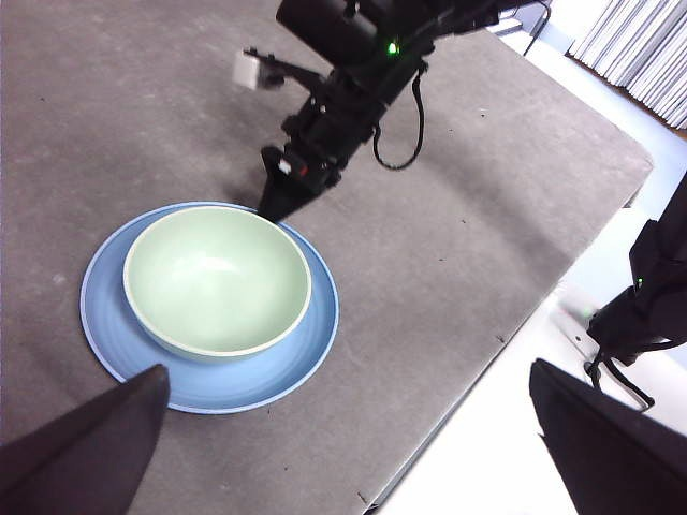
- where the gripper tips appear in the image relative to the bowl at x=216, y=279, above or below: below
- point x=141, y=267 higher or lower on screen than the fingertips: higher
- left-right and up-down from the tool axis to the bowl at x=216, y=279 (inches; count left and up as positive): +4.7, -3.8
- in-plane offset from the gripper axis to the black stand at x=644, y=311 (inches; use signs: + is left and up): -11.0, -5.6
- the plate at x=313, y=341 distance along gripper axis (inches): 10.1
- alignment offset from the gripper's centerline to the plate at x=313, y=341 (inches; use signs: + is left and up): +1.3, -5.5
